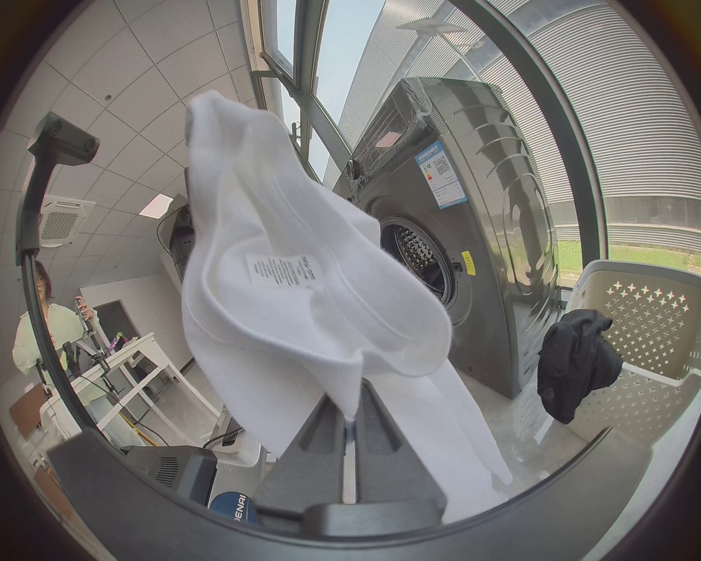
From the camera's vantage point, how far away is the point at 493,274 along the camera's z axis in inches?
11.62

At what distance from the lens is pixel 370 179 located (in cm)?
47.0

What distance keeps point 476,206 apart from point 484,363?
17.45 inches

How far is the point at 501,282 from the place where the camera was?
29.9cm

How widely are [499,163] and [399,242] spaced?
450 mm

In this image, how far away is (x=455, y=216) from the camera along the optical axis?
0.31 meters

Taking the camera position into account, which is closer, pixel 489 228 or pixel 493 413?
pixel 489 228

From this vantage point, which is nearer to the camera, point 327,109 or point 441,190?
point 441,190

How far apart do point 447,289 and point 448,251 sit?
119 millimetres

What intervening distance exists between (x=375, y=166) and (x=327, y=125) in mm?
1507

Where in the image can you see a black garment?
[578,361]

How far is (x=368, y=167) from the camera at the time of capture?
434 millimetres

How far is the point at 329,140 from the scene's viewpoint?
4.750 ft

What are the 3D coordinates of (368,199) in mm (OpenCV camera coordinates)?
(59, -242, 540)

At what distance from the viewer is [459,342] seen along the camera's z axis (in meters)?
0.51

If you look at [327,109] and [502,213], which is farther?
[327,109]

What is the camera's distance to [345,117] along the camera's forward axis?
1.21 meters

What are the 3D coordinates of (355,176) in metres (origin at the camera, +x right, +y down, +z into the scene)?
(0.019, -0.301, 0.507)
